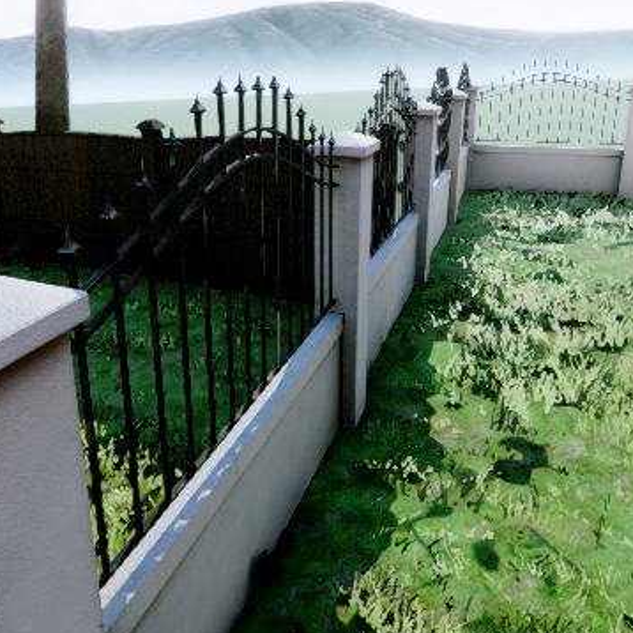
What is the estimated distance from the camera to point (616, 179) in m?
12.6

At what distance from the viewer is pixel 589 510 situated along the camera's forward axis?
428 centimetres

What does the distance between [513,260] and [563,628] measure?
6088 millimetres

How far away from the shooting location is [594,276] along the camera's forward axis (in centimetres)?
828

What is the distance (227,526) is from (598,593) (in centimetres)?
216

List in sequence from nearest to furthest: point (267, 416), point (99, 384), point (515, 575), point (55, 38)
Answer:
point (267, 416)
point (515, 575)
point (99, 384)
point (55, 38)

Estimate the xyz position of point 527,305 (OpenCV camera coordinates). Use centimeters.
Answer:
(247, -20, 719)

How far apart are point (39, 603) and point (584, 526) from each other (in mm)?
3565

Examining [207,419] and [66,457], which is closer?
[66,457]

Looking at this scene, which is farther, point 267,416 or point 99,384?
point 99,384

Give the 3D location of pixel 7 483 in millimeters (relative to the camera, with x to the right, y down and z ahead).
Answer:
(-751, 398, 1373)

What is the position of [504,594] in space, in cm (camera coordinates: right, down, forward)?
(101, 150, 364)

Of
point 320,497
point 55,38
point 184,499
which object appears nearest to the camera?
point 184,499

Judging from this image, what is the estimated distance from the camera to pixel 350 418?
16.1 ft

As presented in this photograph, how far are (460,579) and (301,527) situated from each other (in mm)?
968

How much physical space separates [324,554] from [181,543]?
148 cm

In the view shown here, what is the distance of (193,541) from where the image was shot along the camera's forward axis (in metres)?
2.65

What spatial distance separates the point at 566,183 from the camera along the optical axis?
1290cm

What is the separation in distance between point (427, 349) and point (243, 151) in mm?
4065

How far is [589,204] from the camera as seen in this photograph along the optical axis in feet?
38.8

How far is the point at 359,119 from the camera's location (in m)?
32.8

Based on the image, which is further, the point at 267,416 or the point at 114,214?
the point at 267,416

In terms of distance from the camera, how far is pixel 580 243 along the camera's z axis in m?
9.68
